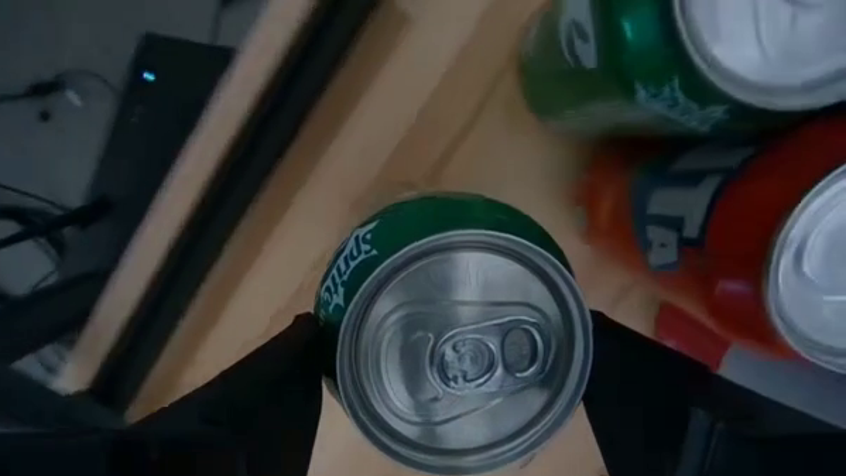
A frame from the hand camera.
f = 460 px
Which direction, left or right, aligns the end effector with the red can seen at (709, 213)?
Looks like right.
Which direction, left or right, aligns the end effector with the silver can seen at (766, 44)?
Looks like right.
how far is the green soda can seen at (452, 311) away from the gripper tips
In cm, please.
2 cm in a straight line.
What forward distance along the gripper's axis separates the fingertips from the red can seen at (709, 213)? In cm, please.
2 cm in the pointing direction.
